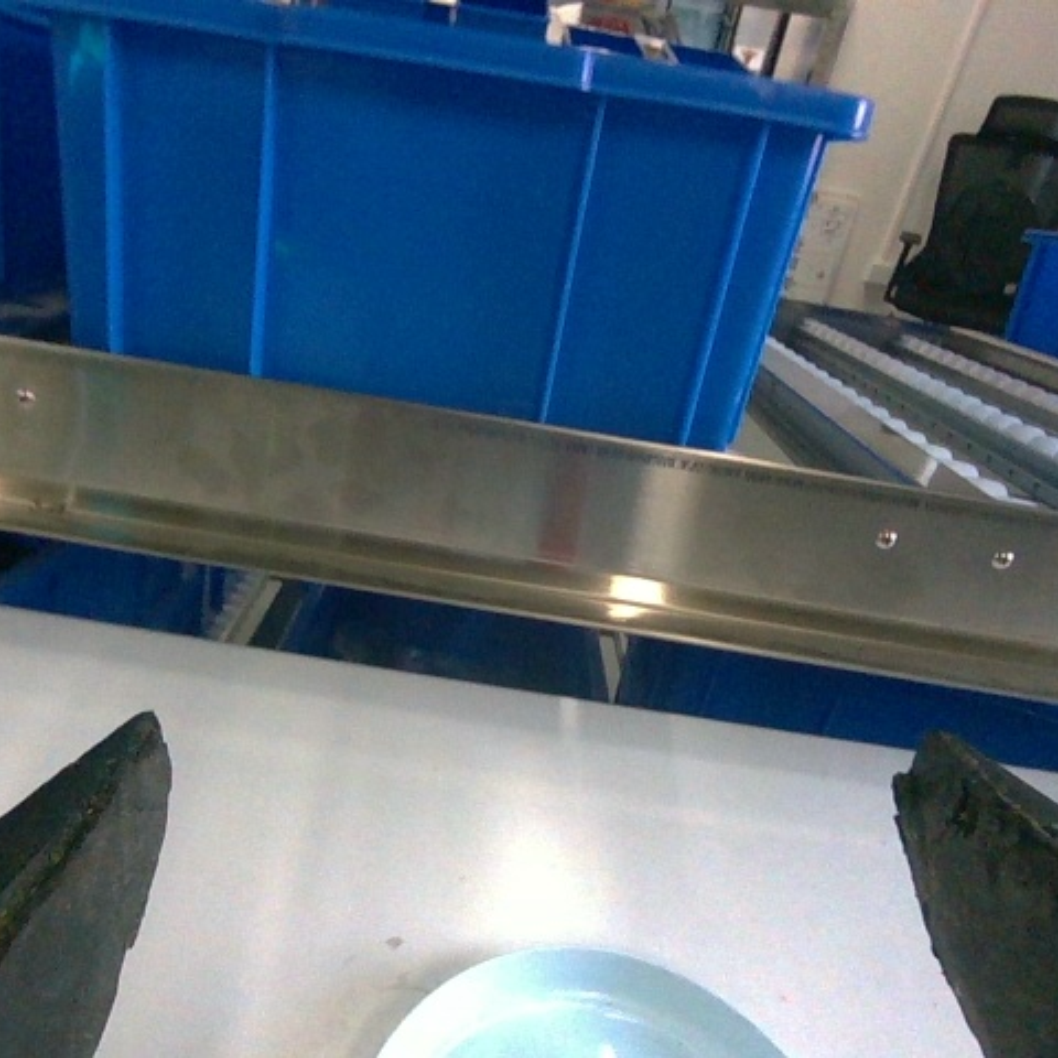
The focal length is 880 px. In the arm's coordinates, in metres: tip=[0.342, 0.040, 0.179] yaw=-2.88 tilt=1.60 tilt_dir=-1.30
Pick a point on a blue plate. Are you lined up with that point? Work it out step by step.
Blue plate: pixel (563, 1012)
Where the gripper would land if lowered straight down: below the picture
Gap right in the picture: about 0.065 m
Gap up in the picture: about 0.140 m
Picture right, in the arm's axes = (cos(yaw), sin(yaw)) = (cos(-2.88), sin(-2.88)) = (-0.966, -0.259)
Picture up, in the arm's axes = (-sin(yaw), cos(yaw)) = (0.259, -0.966)
Move = gap right * picture right + gap up * picture up = 0.065 * (-0.966, -0.259) + 0.140 * (0.259, -0.966) = (-0.027, -0.152) m
Target = tip + move = (0.342, 0.040) + (-0.027, -0.152) = (0.315, -0.112) m
Distance to move = sqrt((-0.027)^2 + (-0.152)^2) = 0.154 m
Lined up (within 0.02 m)? 0.154 >= 0.02, so no
